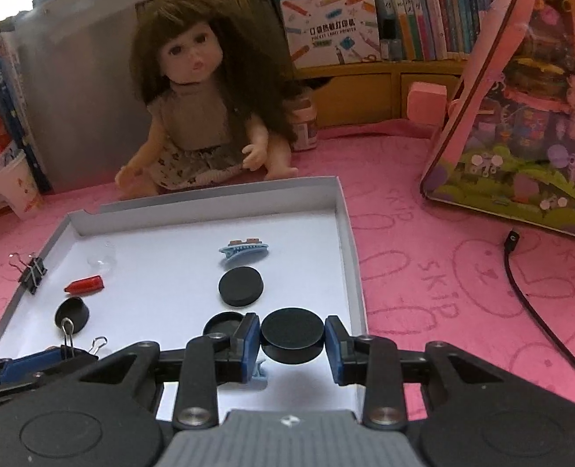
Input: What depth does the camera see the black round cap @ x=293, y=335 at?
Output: 0.137 metres or so.
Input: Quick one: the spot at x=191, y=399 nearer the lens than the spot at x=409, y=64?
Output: Yes
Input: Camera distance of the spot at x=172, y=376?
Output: Looks like 0.086 metres.
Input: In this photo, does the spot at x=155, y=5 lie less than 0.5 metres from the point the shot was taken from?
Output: Yes
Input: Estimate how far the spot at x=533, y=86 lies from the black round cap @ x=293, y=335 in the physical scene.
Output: approx 0.254 metres
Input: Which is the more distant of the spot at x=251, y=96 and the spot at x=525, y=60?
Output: The spot at x=251, y=96, it's more distant.
